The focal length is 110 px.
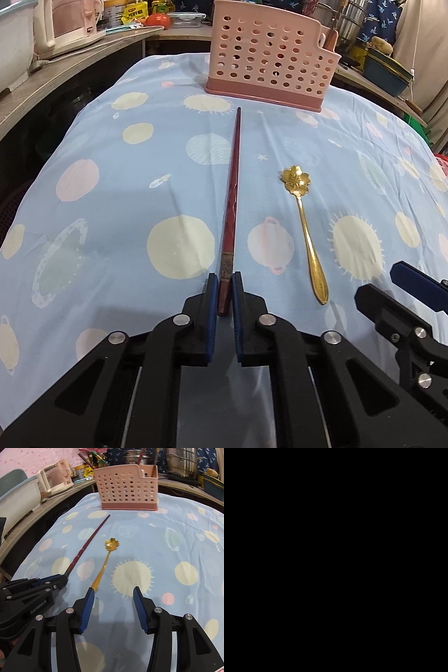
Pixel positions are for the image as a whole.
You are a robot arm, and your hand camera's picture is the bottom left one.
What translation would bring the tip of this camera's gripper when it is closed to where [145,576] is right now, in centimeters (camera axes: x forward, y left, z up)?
(2.8, -4.7, 1.6)

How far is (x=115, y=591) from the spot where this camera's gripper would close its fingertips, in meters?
0.022

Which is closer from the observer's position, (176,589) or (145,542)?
(176,589)

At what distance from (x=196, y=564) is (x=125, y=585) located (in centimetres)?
13.5

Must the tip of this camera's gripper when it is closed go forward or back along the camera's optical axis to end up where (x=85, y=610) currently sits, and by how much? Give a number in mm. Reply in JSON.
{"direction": "back", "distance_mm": 46}

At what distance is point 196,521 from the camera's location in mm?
222

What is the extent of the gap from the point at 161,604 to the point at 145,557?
8.3cm

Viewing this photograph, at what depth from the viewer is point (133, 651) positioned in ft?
0.300

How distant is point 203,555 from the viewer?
154mm

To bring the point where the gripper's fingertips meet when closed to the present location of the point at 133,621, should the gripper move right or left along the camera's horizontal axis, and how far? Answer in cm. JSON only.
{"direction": "right", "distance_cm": 2.4}

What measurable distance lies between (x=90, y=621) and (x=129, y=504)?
31.1cm

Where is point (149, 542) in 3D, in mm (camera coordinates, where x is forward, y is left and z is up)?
(198, -72, 34)

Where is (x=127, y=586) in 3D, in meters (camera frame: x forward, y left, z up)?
(0.151, -0.023, -0.039)

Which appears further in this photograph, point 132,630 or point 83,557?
point 83,557

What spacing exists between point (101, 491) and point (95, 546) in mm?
199

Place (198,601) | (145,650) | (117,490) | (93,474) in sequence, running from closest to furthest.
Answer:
1. (145,650)
2. (198,601)
3. (117,490)
4. (93,474)

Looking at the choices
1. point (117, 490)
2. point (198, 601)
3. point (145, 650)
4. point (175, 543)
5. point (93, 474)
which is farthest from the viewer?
point (93, 474)

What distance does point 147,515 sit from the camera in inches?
10.39

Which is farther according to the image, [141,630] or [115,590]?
[115,590]

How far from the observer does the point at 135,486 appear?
23.9 cm

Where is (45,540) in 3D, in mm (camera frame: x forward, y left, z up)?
(276, 201, 61)

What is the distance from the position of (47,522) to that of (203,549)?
83.3 cm

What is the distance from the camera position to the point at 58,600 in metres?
0.153

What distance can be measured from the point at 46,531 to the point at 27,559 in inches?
21.02

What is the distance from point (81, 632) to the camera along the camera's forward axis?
6.3cm

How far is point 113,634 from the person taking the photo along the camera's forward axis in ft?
0.364

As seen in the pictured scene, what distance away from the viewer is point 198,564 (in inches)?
5.76
